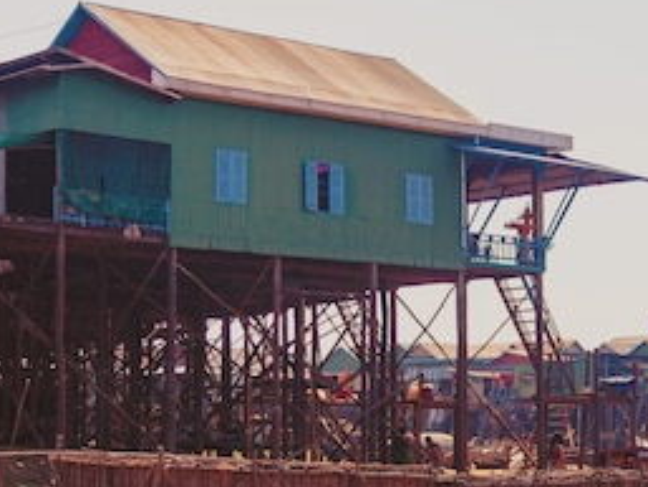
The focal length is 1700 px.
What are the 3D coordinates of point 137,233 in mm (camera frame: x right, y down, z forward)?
(-3091, -157, 28769)

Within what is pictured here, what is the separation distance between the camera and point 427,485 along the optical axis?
1093 inches

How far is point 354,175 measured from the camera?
1247 inches

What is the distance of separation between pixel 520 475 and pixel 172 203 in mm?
7702

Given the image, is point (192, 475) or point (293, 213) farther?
point (293, 213)

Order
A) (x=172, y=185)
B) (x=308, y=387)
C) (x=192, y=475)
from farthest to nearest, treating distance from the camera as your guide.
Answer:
(x=308, y=387)
(x=172, y=185)
(x=192, y=475)

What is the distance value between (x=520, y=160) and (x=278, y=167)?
16.3 feet

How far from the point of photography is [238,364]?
37.1 metres

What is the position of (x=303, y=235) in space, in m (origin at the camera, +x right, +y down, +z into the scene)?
(-0.36, -0.13, 30.99)

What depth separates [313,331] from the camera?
3483cm

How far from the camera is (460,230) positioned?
32819 mm

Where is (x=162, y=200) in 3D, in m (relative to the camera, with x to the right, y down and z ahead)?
(-2.74, -0.72, 29.53)

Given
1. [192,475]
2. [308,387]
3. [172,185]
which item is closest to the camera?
[192,475]

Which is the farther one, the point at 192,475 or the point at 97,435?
the point at 97,435

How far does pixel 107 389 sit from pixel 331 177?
5934mm

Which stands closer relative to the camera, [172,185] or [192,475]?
[192,475]

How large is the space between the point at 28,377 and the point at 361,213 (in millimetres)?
7243

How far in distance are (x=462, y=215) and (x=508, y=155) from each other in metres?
1.49

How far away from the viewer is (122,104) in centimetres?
2928

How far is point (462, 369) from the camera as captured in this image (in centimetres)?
3296

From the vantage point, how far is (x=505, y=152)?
32803 millimetres

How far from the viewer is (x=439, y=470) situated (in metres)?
28.8

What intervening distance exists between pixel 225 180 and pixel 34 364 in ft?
17.3
